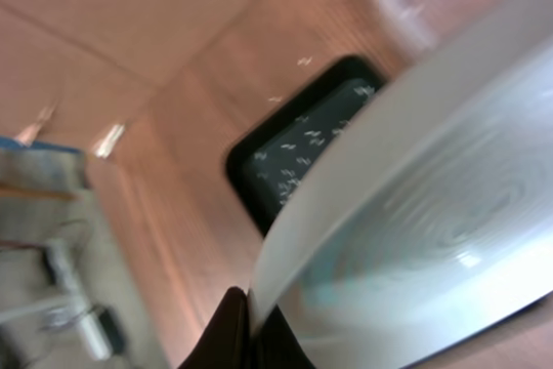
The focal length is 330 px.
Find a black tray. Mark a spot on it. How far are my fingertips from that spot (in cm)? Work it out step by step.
Where the fingertips would meet: pixel (245, 303), depth ≈ 9.5 cm
Black tray: pixel (275, 153), depth ≈ 38.3 cm
Forward = object depth − fingertip depth = 38.3 − 9.5 = 28.8 cm
Right of the fingertips ≈ 3.2 cm
Down from the fingertips ≈ -7.0 cm
Total distance = √(forward² + right² + down²) = √(28.8² + 3.2² + (-7.0)²) = 29.8 cm
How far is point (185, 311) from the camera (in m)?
0.423
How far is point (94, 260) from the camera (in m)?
1.593
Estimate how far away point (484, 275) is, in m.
0.162
